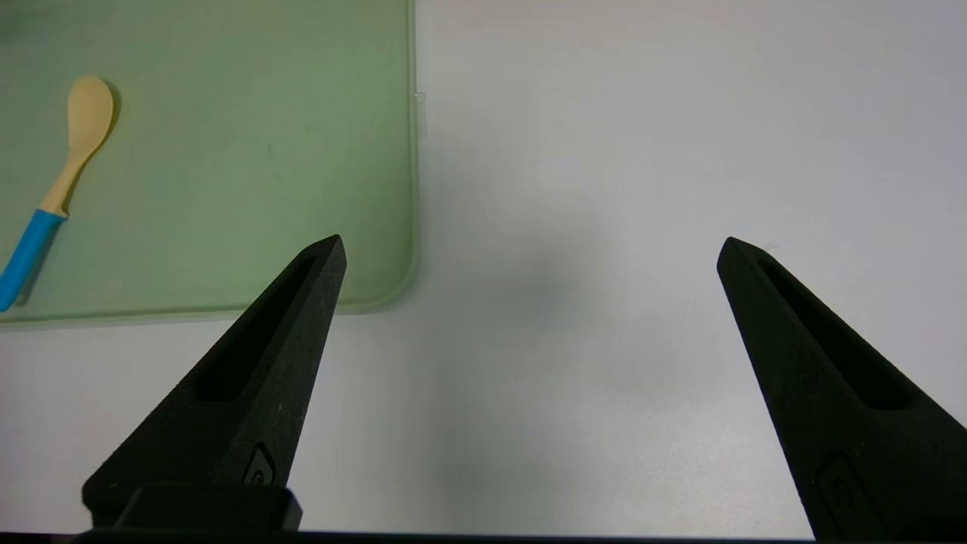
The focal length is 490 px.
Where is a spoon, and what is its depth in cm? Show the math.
Pixel: (88, 100)
Edges: (22, 287), (101, 80)
Size in pixels = √((101 - 22)² + (287 - 80)²) = 222 px
Actual size ≈ 15.8 cm
Distance from the camera = focal length · actual size / size in pixels = 490 · 15.8 / 222 = 34.9 cm
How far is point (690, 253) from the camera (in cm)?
28.1
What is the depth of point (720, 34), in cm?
29.4
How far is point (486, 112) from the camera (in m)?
0.313
